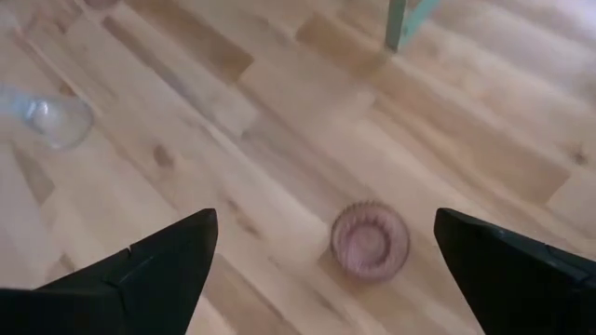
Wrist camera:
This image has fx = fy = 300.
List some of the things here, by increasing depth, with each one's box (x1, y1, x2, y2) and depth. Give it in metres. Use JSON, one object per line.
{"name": "green furniture leg", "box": [386, 0, 440, 51], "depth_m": 0.266}
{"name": "clear glass bottle", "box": [0, 83, 93, 149], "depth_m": 0.381}

